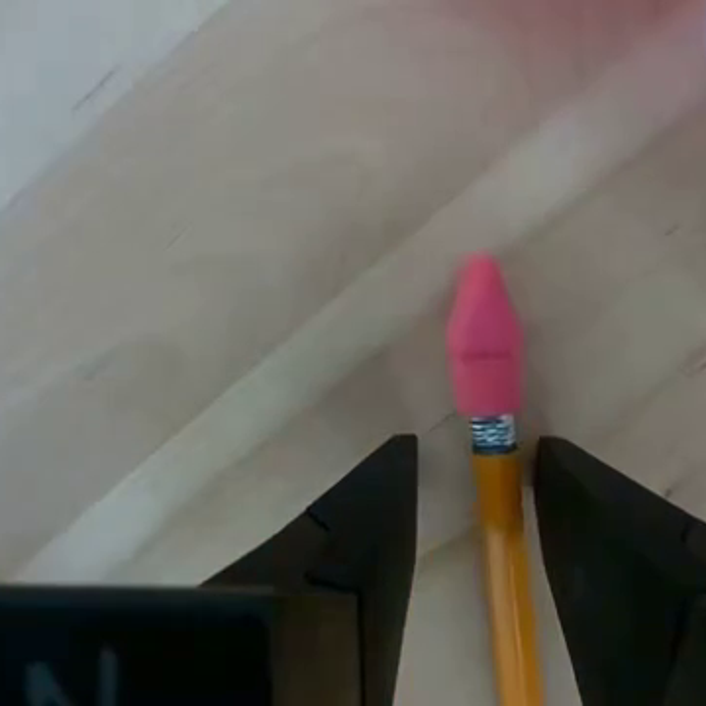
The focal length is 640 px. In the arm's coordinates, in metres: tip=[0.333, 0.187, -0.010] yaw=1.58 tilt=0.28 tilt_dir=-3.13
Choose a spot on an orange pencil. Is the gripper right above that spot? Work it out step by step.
Orange pencil: pixel (503, 569)
Where the gripper would land: (478, 469)
Gap right in the image ≈ 0.004 m
Gap up in the image ≈ -0.015 m
Image right, in the arm's axes = (cos(yaw), sin(yaw)) = (cos(1.58), sin(1.58)) = (-0.009, 1.000)
Image up, in the arm's axes = (-sin(yaw), cos(yaw)) = (-1.000, -0.009)
Move = gap right × image right + gap up × image up = 0.004 × (-0.009, 1.000) + (-0.015) × (-1.000, -0.009) = (0.015, 0.004) m
Target = tip + move = (0.333, 0.187) + (0.015, 0.004) = (0.348, 0.191) m
Length of the move = √(0.015² + 0.004²) = 0.016 m
Lined up (within 0.02 m)? 0.016 < 0.02, so yes
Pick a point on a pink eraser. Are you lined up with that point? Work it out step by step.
Pink eraser: pixel (485, 328)
Where the gripper would land: (478, 469)
Gap right in the image ≈ 0.000 m
Gap up in the image ≈ 0.025 m
Image right, in the arm's axes = (cos(yaw), sin(yaw)) = (cos(1.58), sin(1.58)) = (-0.009, 1.000)
Image up, in the arm's axes = (-sin(yaw), cos(yaw)) = (-1.000, -0.009)
Move = gap right × image right + gap up × image up = 0.000 × (-0.009, 1.000) + 0.025 × (-1.000, -0.009) = (-0.025, 0.000) m
Target = tip + move = (0.333, 0.187) + (-0.025, 0.000) = (0.308, 0.187) m
Length of the move = √((-0.025)² + 0.000²) = 0.025 m
Lined up (within 0.02 m)? 0.025 ≥ 0.02, so no
